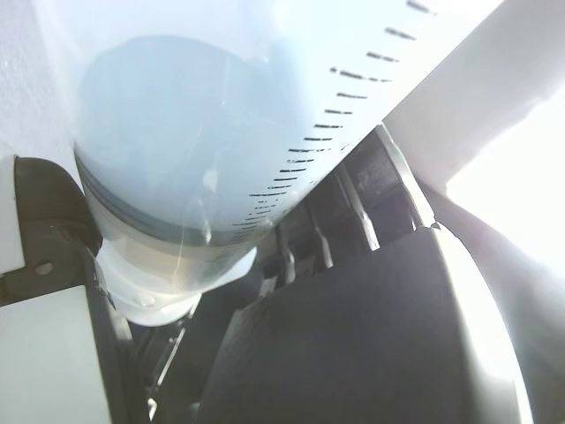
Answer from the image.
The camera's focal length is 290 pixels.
Input: Checking: how far is pixel [489, 98] from my camera right now? Round it. Reply in plain English.
Output: 40 cm from the camera.
Input: How far into the scene is pixel [445, 96], counting from the camera? Round it. Reply in plain English.
Output: Depth: 42 cm.
Input: Measured from the camera, is pixel [482, 77] farther than pixel [451, 155]?
Output: nope
Input: If I'm looking through this camera, how far away is pixel [454, 193]? Round it. Reply in plain English.
Output: 50 cm.
Input: Let me know the depth of pixel [551, 187]. Round it. Reply in plain English.
Output: Roughly 44 cm.
